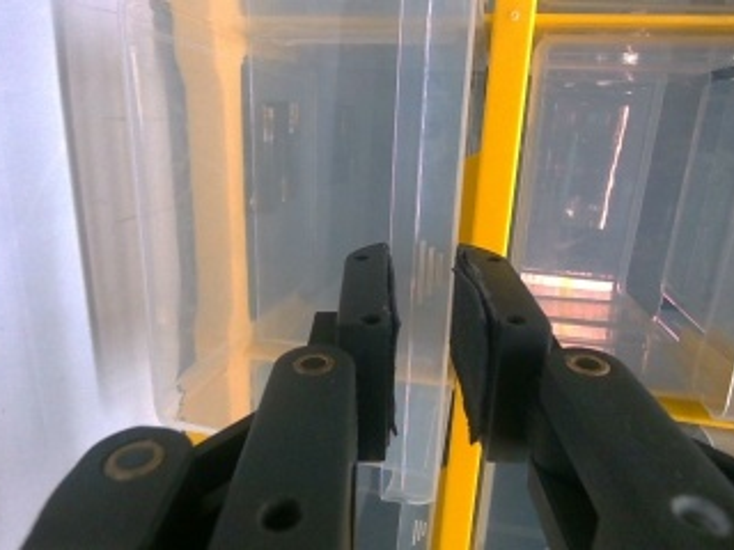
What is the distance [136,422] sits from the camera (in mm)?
177

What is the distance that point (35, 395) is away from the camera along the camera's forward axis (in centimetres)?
13.6

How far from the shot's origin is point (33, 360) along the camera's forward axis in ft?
0.440

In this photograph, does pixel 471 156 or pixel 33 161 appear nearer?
pixel 33 161

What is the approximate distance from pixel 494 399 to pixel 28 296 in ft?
0.401

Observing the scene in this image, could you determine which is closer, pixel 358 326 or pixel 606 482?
pixel 606 482

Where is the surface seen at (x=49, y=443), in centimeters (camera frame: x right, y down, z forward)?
(-8.9, 4.7, 14.2)

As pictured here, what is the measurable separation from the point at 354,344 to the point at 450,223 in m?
0.030

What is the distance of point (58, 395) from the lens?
144mm

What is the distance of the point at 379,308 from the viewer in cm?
7.6

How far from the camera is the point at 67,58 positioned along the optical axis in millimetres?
135

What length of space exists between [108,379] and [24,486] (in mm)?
36

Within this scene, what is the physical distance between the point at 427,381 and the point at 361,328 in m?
0.031

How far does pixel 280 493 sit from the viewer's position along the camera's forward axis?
0.049 meters

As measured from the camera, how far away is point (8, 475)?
131mm

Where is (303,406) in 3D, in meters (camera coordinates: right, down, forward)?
(-0.008, 0.016, 0.061)

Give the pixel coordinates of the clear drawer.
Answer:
(276, 230)

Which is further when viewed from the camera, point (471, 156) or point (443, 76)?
point (471, 156)
